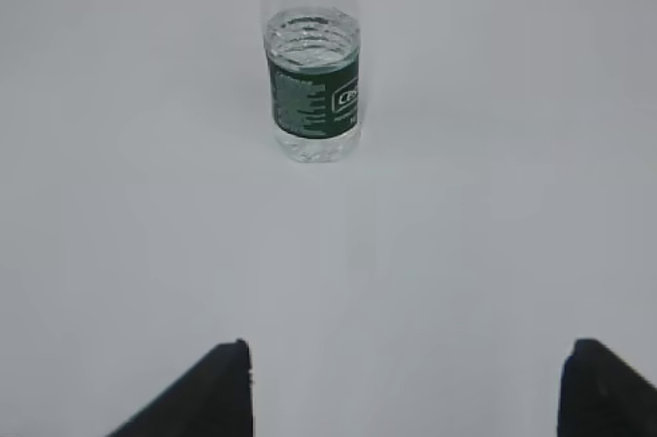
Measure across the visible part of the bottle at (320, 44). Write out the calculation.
Actual size ≈ 5.6 cm
Edge pixels: (265, 45), (359, 44)
Size in the image = √((359 − 265)² + (45 − 44)²) = 94 px
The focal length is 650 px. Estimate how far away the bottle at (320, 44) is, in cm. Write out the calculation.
Depth = focal length × actual size ÷ size in the image = 650 × 5.6 ÷ 94 = 38.7 cm
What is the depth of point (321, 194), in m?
0.44
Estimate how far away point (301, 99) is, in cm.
40.8
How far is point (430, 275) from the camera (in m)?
0.40
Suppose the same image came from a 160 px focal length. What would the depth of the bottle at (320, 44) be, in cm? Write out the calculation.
Depth = focal length × actual size ÷ size in the image = 160 × 5.6 ÷ 94 = 9.5 cm
